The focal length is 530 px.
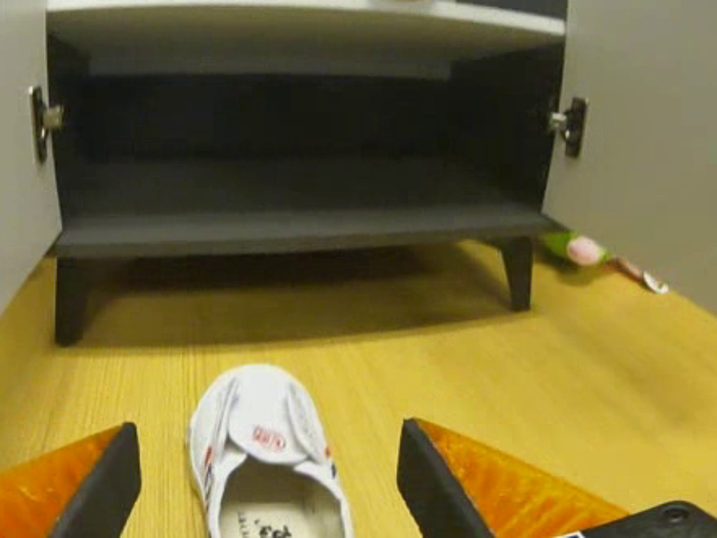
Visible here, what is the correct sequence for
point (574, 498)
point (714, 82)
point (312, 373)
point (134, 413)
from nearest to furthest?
point (574, 498) → point (714, 82) → point (134, 413) → point (312, 373)

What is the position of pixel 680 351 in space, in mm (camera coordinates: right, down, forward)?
(336, 106, 461)

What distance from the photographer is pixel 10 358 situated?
0.377m

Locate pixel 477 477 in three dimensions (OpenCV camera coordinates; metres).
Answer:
(0.031, 0.060, 0.121)

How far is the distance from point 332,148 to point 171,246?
33.6 cm

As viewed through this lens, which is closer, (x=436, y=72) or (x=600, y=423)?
(x=600, y=423)

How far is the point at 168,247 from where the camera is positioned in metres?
0.365

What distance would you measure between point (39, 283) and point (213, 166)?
0.809ft

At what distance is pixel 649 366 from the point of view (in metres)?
0.441

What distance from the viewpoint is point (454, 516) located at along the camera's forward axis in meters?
0.107

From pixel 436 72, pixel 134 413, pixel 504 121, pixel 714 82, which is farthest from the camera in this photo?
pixel 436 72

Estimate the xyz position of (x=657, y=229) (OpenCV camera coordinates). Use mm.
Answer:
(231, -26, 351)

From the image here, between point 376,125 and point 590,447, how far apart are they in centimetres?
49.3

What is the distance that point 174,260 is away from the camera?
1.879 feet

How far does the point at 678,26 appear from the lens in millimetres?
285

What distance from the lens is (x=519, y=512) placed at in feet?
0.336

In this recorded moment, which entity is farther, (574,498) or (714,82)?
(714,82)

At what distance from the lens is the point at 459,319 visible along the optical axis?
511 mm

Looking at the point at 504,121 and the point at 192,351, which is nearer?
the point at 192,351

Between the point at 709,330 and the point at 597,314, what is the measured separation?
0.484 feet

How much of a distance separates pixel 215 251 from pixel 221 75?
0.302 m

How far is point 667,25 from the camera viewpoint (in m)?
0.295

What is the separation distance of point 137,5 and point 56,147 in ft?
0.501
